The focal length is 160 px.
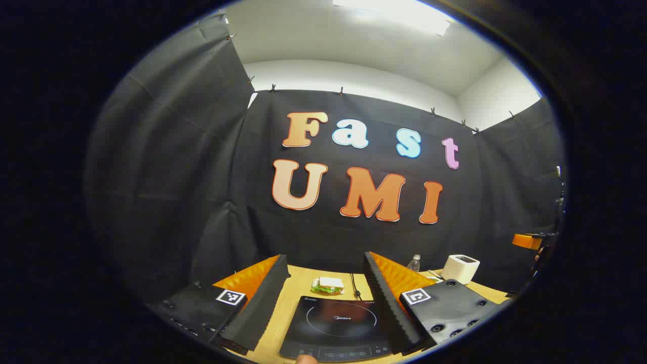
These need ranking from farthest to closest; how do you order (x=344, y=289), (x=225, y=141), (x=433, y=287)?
(x=225, y=141) → (x=344, y=289) → (x=433, y=287)

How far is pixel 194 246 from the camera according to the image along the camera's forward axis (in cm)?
53.8

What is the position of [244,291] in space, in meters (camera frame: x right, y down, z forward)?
(-0.052, 0.081, 0.075)

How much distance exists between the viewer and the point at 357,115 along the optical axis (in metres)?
0.921

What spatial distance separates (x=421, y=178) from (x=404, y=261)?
1.849ft

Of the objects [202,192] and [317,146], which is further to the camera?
[317,146]

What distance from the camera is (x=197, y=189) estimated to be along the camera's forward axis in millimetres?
602

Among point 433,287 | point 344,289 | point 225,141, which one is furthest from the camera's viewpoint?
point 225,141

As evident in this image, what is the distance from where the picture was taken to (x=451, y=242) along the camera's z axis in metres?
0.752

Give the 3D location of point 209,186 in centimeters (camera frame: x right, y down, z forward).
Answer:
(-58.7, 1.2, 68.9)

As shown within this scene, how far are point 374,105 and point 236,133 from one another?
0.927 metres

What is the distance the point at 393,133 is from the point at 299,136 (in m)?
0.573

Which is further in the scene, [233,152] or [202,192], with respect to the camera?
[233,152]

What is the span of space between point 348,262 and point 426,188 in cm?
64.7

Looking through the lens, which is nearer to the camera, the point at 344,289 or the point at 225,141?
the point at 344,289

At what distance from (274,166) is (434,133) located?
1.099 metres

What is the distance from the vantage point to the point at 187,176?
0.536 metres

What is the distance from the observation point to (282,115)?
37.59 inches

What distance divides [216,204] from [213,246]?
26.9 centimetres

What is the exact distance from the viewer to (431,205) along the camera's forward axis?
0.786 metres

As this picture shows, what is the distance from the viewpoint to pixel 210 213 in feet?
2.244

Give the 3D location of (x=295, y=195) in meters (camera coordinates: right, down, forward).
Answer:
(-0.151, 0.069, 0.873)

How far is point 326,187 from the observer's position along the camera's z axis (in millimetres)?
860
